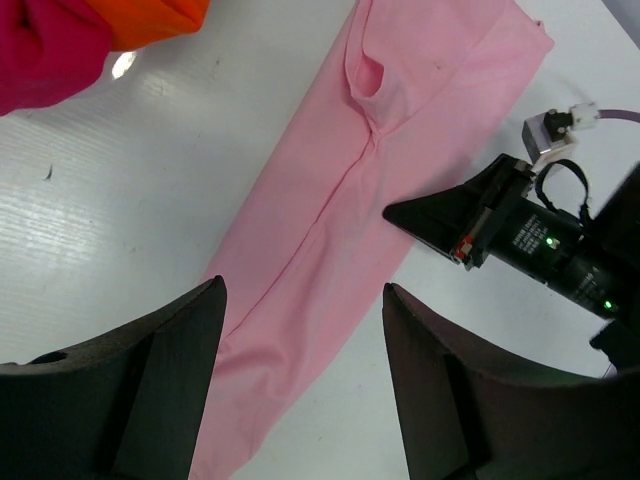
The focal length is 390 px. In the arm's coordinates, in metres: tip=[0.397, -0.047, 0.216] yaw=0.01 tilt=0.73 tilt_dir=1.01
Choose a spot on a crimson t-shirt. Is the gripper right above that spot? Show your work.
Crimson t-shirt: at (50, 50)
Spot straight below the gripper: (207, 201)
Gap right in the image ≈ -0.078 m
Gap up in the image ≈ 0.089 m
Image right, in the arm's axes = (cos(yaw), sin(yaw)) = (cos(0.01), sin(0.01)) = (1.000, 0.010)
Image up, in the arm's axes = (-sin(yaw), cos(yaw)) = (-0.010, 1.000)
Move = gap right · image right + gap up · image up = -0.078 · (1.000, 0.010) + 0.089 · (-0.010, 1.000) = (-0.079, 0.088) m
New position = tip + move = (0.397, -0.047) + (-0.079, 0.088) = (0.318, 0.041) m
Length of the move = √((-0.079)² + 0.088²) = 0.118 m
Lined up (within 0.02 m)? 0.118 ≥ 0.02, so no
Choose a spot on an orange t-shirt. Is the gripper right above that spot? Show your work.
Orange t-shirt: at (150, 20)
Spot straight below the gripper: (207, 201)
Gap right in the image ≈ -0.040 m
Gap up in the image ≈ 0.104 m
Image right, in the arm's axes = (cos(yaw), sin(yaw)) = (cos(0.01), sin(0.01)) = (1.000, 0.010)
Image up, in the arm's axes = (-sin(yaw), cos(yaw)) = (-0.010, 1.000)
Move = gap right · image right + gap up · image up = -0.040 · (1.000, 0.010) + 0.104 · (-0.010, 1.000) = (-0.041, 0.104) m
New position = tip + move = (0.397, -0.047) + (-0.041, 0.104) = (0.356, 0.057) m
Length of the move = √((-0.041)² + 0.104²) = 0.112 m
Lined up (within 0.02 m)? 0.112 ≥ 0.02, so no
